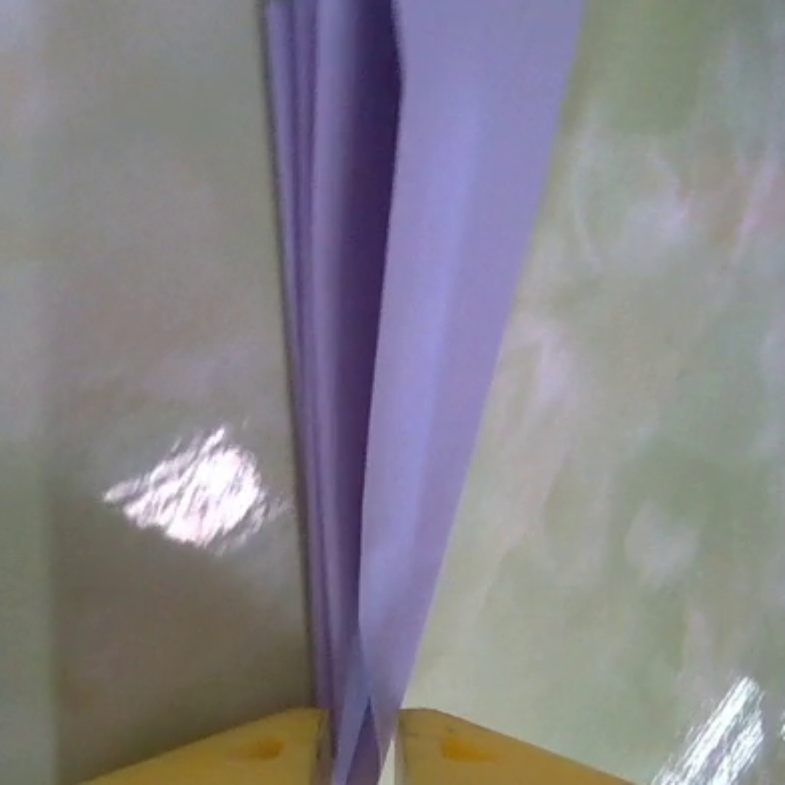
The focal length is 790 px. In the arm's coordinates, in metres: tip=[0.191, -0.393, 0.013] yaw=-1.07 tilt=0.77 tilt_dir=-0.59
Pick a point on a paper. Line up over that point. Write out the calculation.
Paper: at (393, 273)
Going straight down, the gripper lands at: (359, 697)
Offset right in the image ≈ 0.001 m
Offset up in the image ≈ 0.051 m
Image right, in the arm's axes = (cos(yaw), sin(yaw)) = (cos(-1.07), sin(-1.07)) = (0.480, -0.877)
Image up, in the arm's axes = (-sin(yaw), cos(yaw)) = (0.877, 0.480)
Move = offset right × image right + offset up × image up = 0.001 × (0.480, -0.877) + 0.051 × (0.877, 0.480) = (0.045, 0.024) m
Target = tip + move = (0.191, -0.393) + (0.045, 0.024) = (0.236, -0.369) m
Distance to move = √(0.045² + 0.024²) = 0.051 m
Lined up before the move (within 0.02 m)? 0.051 ≥ 0.02, so no
